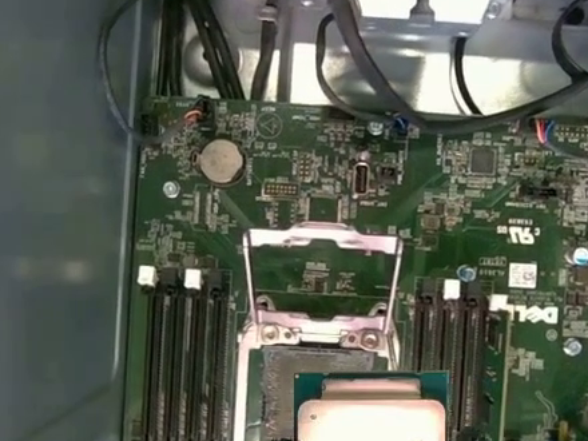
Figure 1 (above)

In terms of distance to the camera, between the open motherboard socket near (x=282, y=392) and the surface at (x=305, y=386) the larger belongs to the open motherboard socket near (x=282, y=392).
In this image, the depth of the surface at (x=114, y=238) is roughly 24.2 cm.
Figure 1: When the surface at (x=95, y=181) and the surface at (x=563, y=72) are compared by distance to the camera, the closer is the surface at (x=95, y=181).
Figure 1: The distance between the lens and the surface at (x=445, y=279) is 24.6 cm.
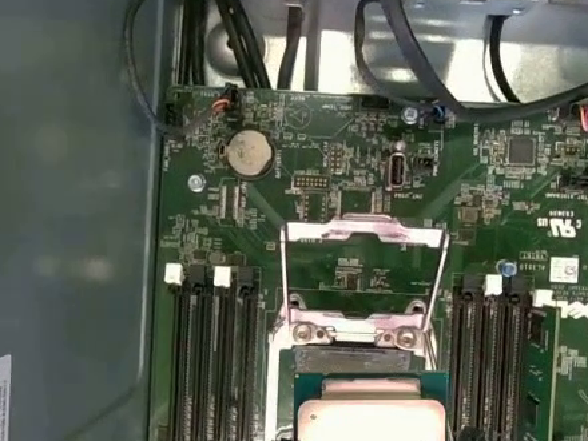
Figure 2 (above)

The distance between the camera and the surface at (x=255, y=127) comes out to 24.4 cm.
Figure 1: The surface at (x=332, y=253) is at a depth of 25.1 cm.
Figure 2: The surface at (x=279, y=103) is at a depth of 24.4 cm.
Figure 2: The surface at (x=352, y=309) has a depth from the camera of 23.8 cm.
